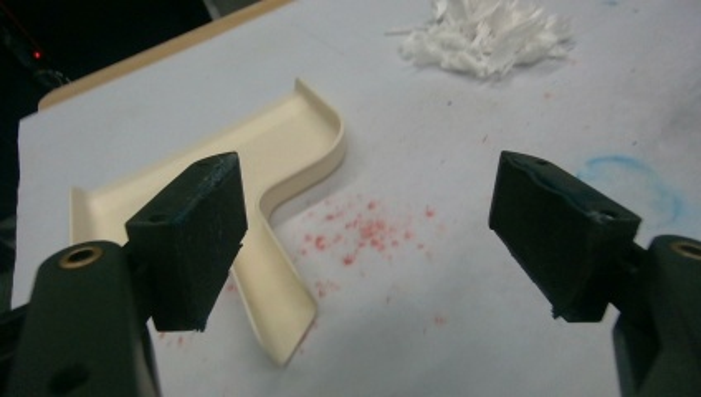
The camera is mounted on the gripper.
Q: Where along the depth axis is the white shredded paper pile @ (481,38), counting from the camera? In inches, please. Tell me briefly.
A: 11.2 inches from the camera.
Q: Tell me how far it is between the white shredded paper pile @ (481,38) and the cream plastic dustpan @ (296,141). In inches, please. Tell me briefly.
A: About 6.7 inches, straight-line.
